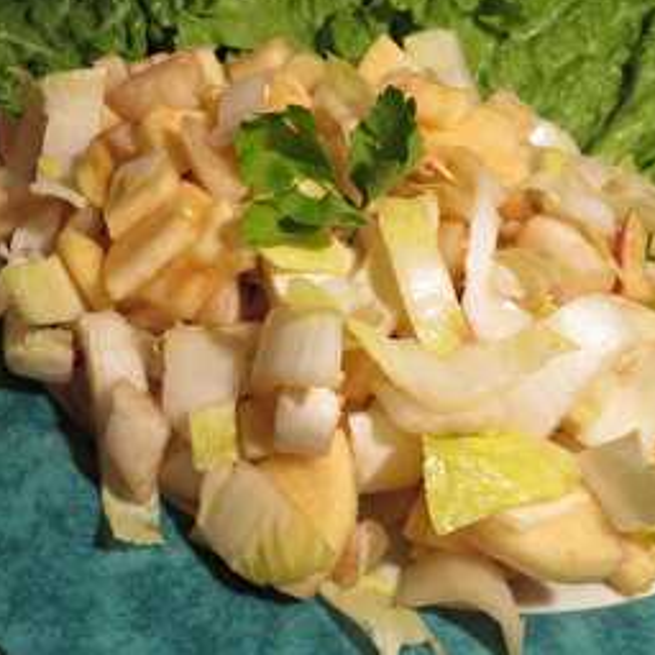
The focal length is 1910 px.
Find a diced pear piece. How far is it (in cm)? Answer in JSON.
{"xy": [553, 541], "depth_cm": 41.5}
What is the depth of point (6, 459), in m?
0.451
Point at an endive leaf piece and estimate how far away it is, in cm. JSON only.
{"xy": [459, 367], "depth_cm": 42.6}
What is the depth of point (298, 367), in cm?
41.8
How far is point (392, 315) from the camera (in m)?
0.441
